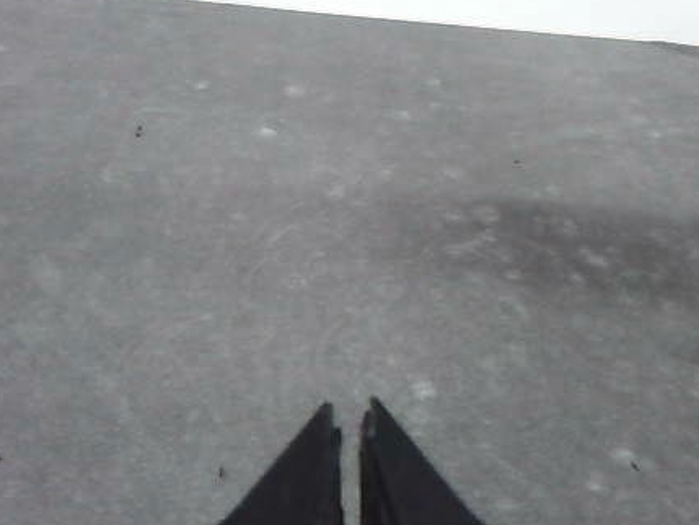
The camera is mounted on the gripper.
Distance of the point at (165,488) from the lens? [cm] Answer: 24.5
Depth comparison between the point at (325,305) and the point at (458,43): which is farther? Answer: point at (458,43)
Distance, the point at (165,488) to the point at (655,444)? [cm] Answer: 18.2
